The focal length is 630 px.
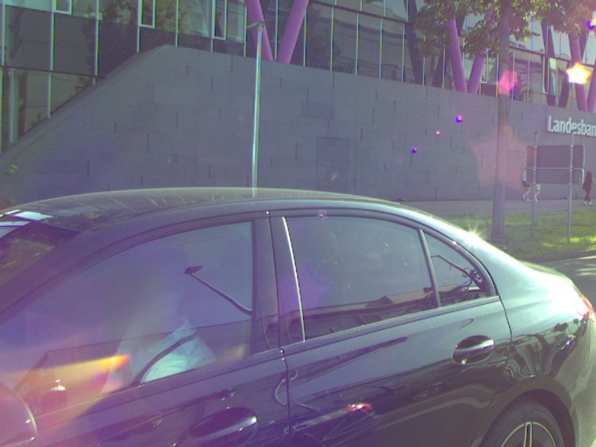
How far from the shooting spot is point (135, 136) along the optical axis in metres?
19.8

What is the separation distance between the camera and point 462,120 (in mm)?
28238

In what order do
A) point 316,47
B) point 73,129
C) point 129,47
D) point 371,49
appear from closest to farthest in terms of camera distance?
point 73,129, point 129,47, point 316,47, point 371,49

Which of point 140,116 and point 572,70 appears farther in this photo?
point 572,70

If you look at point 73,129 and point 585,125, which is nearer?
point 73,129

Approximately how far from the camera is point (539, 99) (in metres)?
33.9

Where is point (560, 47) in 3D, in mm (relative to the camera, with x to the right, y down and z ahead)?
(15060, -9658, 34281)

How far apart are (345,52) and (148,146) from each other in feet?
34.1

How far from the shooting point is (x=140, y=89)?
1974 centimetres

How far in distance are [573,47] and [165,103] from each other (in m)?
24.6

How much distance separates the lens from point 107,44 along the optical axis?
2133 cm

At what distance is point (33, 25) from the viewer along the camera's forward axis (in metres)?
20.2

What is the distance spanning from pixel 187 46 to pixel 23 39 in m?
5.29

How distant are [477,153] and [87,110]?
700 inches

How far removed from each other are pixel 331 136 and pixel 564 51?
61.8ft

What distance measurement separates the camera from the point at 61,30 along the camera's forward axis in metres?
20.6

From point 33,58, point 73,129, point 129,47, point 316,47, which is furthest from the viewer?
point 316,47

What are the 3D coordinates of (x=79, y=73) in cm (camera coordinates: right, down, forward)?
(-712, -476, 2118)

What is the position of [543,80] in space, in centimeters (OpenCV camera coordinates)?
(1386, -771, 3396)

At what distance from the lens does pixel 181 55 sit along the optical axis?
2045 centimetres

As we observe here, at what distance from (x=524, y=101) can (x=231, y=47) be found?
51.5ft

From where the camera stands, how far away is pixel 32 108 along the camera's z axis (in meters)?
30.1

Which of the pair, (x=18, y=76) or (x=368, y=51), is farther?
(x=368, y=51)
